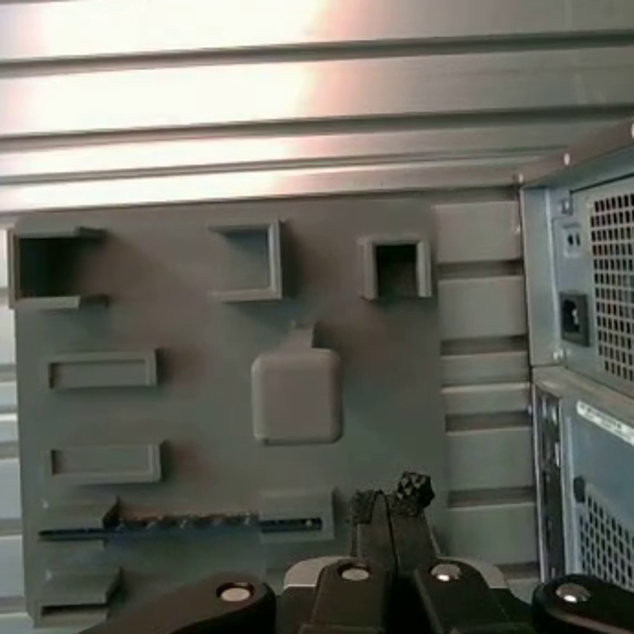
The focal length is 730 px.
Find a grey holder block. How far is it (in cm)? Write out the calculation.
Position in the image: (393, 259)
Edges: (362, 268), (432, 265)
Size in the image = √((432 - 362)² + (268 - 265)²) = 70 px
Real size ≈ 3.2 cm
Distance from the camera = focal length × real size / size in the image = 730 × 3.2 / 70 = 33.4 cm
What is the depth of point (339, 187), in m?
0.382
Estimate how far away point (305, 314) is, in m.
0.374
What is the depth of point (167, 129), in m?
0.382
